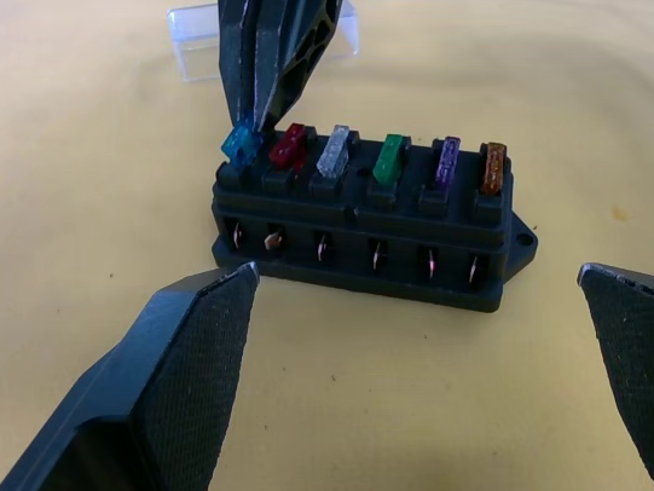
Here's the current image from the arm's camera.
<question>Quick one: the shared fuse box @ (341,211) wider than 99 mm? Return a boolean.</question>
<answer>False</answer>
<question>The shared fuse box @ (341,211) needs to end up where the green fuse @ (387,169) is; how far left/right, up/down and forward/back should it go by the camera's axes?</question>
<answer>Right: 14 mm, then up: 12 mm, then forward: 1 mm</answer>
